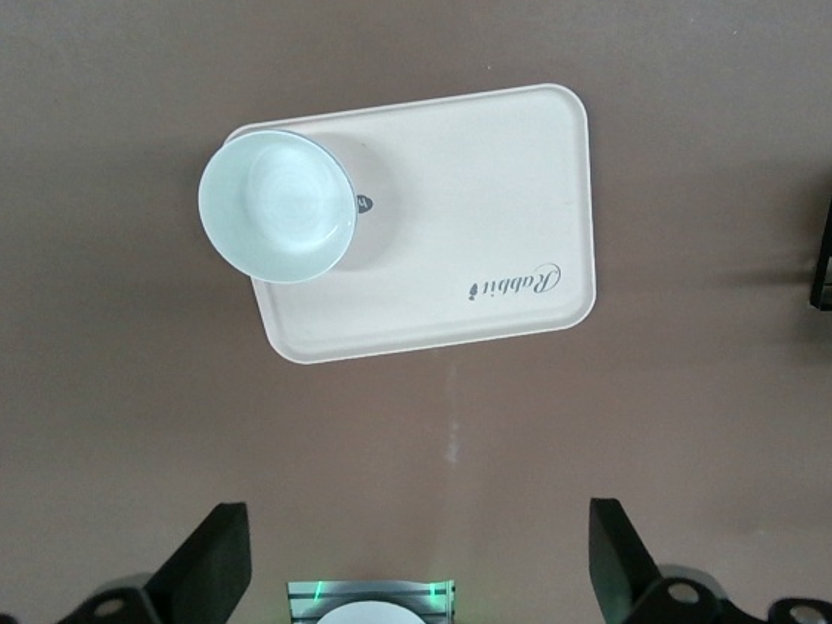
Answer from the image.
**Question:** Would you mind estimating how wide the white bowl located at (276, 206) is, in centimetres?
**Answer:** 12.1 centimetres.

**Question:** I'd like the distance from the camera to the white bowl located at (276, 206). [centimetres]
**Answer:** 47.9 centimetres.

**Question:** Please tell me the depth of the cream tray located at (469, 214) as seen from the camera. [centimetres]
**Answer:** 50.6 centimetres.

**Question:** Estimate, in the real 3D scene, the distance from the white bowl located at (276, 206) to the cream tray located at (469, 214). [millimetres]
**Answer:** 164 millimetres.

